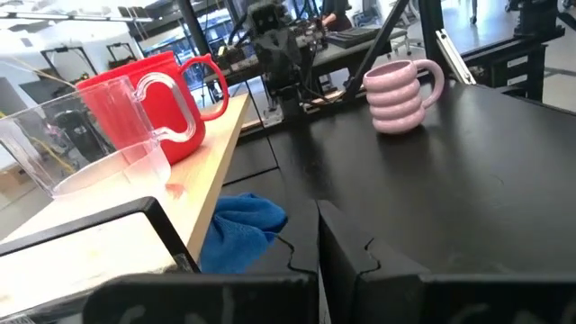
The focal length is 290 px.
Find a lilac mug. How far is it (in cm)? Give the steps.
Pixel: (397, 103)
Edge pixels: (399, 60), (414, 127)
Apparent size = √((414 − 399)² + (127 − 60)²) = 69 px
Real size ≈ 11.7 cm
Distance = focal length × real size / apparent size = 290 × 11.7 / 69 = 49.2 cm
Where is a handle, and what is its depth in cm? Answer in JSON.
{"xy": [204, 59], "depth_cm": 26.5}
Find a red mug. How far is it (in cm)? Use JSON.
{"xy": [165, 62], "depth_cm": 25.4}
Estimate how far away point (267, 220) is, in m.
0.39
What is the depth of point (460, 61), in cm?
62.7
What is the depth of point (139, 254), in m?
0.13
